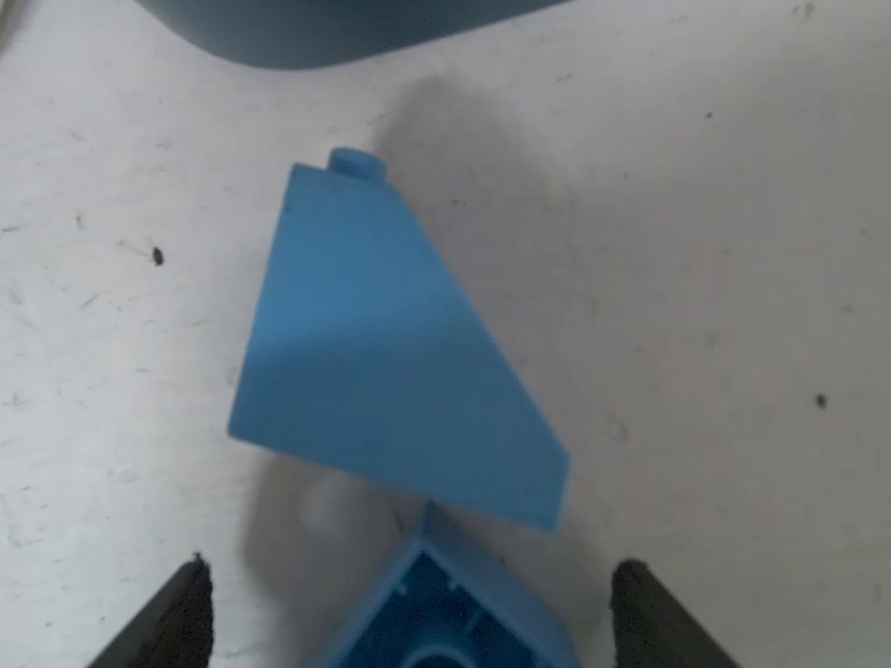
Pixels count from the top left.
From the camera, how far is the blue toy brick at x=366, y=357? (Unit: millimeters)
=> Measured from the camera, the blue toy brick at x=366, y=357 is 77 mm away.
